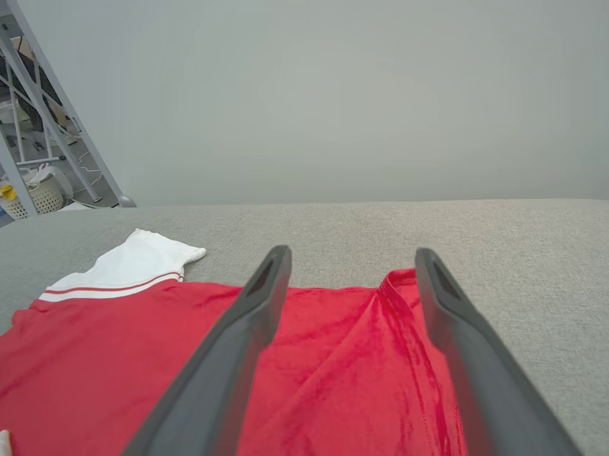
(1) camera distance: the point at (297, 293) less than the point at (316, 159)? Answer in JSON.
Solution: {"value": true}
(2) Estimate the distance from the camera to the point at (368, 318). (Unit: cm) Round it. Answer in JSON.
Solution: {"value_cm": 25}
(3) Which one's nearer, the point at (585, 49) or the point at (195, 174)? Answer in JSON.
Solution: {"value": "point at (585, 49)"}
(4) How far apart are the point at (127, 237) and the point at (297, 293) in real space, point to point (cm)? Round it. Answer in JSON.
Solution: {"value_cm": 27}
